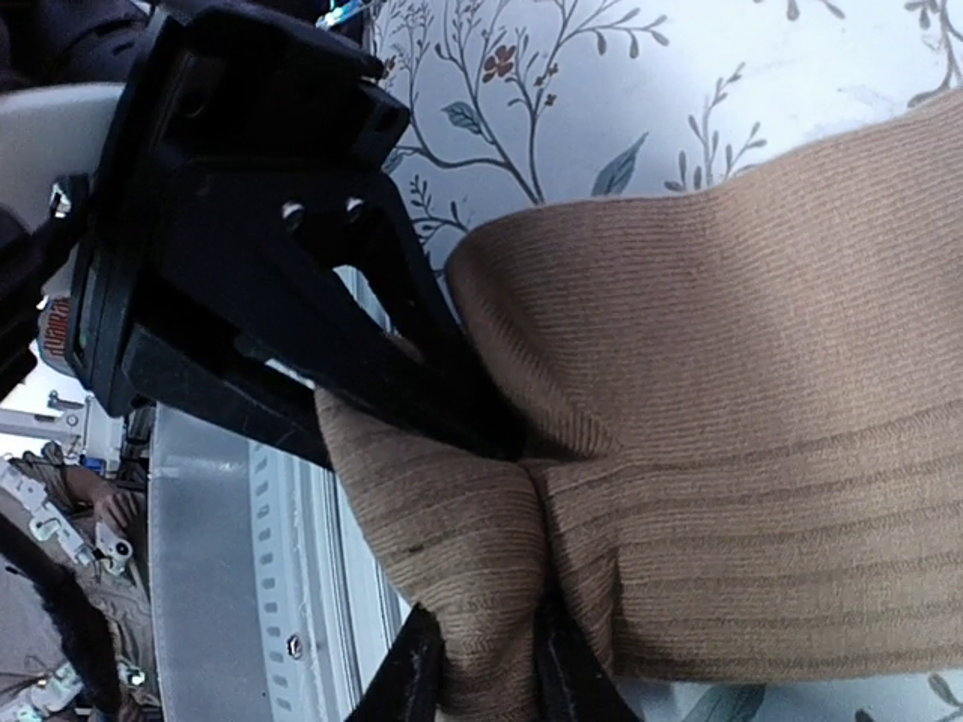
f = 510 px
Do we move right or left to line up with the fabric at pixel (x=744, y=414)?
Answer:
Right
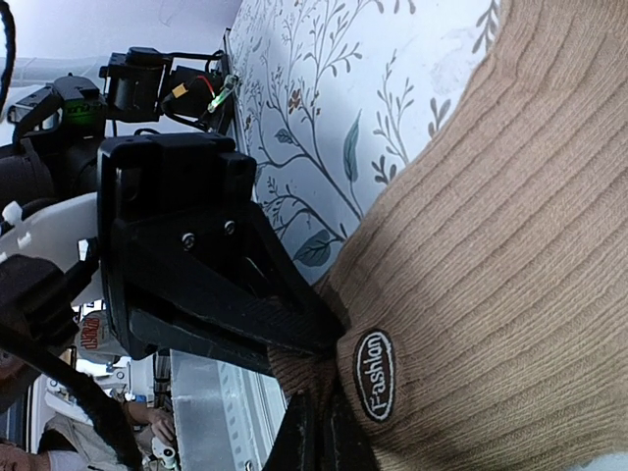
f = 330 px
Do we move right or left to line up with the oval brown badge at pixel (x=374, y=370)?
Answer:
Right
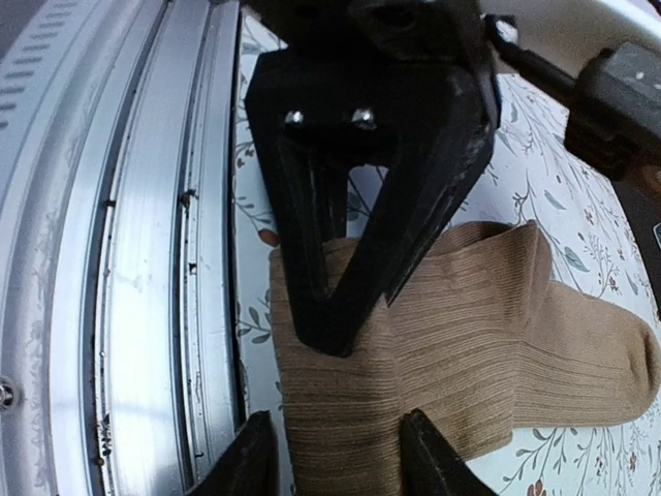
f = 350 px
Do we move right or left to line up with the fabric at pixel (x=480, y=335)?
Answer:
Right
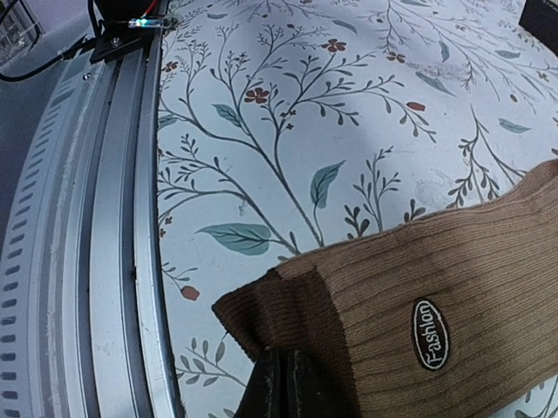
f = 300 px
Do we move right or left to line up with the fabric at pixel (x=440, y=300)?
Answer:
Right
